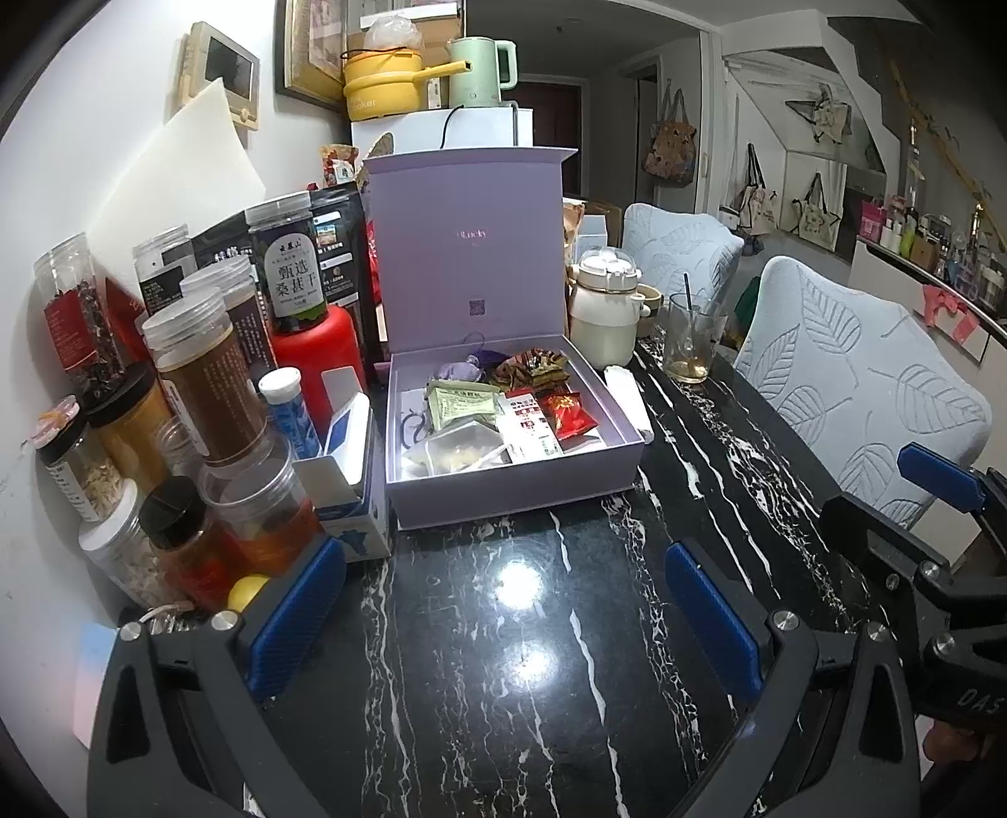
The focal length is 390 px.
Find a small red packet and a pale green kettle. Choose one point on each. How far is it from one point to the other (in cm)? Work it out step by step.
Small red packet: pixel (564, 407), depth: about 40.3 cm
Pale green kettle: pixel (470, 95), depth: about 78.2 cm
Offset across the image: about 91.5 cm
Depth offset = 78.2 - 40.3 = 37.9 cm
Distance = sqrt(offset across the image^2 + depth offset^2) = sqrt(91.5^2 + 37.9^2) = 99.0 cm
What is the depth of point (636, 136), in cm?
237.2
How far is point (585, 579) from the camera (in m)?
0.283
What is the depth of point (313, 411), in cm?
31.9
